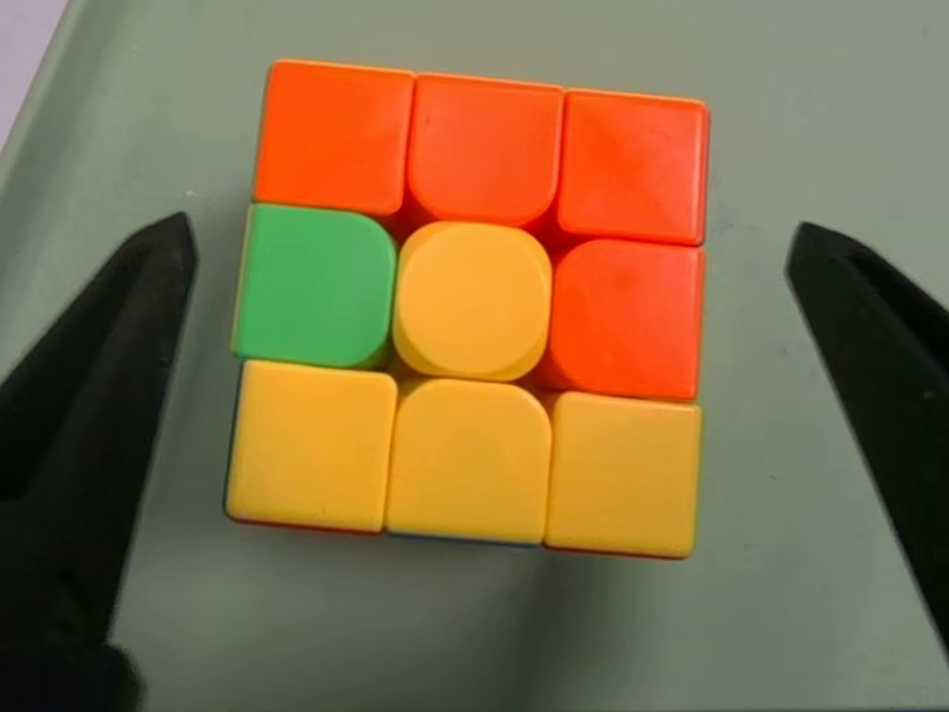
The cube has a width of 1.8 centimetres.
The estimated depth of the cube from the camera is 9.8 centimetres.
